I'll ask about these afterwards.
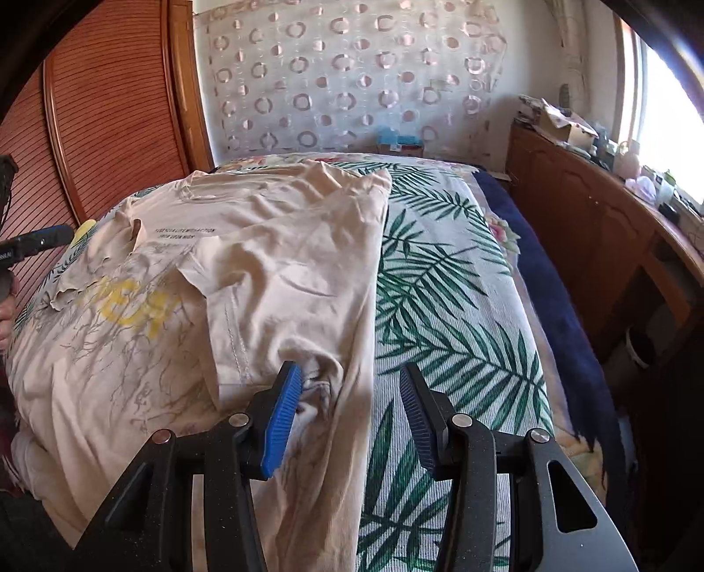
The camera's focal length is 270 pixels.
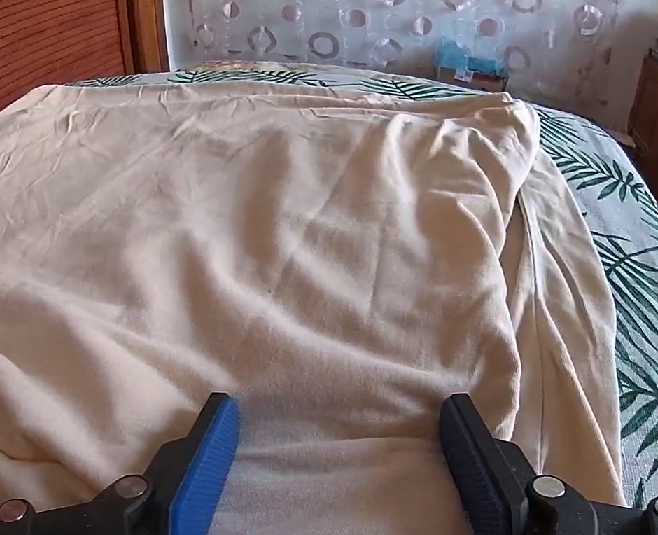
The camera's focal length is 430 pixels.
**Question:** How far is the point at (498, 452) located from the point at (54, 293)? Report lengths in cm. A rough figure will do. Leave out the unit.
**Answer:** 16

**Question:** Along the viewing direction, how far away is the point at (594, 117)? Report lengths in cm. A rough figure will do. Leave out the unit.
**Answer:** 180

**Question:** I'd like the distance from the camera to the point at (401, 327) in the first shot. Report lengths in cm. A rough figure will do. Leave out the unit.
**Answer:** 16

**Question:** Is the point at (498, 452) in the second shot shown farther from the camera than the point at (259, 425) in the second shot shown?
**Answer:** No

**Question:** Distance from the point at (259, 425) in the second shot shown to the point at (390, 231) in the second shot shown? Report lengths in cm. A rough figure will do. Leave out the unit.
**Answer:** 9

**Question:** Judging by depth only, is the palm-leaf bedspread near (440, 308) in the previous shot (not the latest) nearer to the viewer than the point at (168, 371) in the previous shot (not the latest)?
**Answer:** No

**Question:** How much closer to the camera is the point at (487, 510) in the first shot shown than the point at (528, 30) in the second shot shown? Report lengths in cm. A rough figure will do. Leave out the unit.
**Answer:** 162

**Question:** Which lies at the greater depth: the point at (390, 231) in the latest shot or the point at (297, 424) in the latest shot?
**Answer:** point at (390, 231) in the latest shot

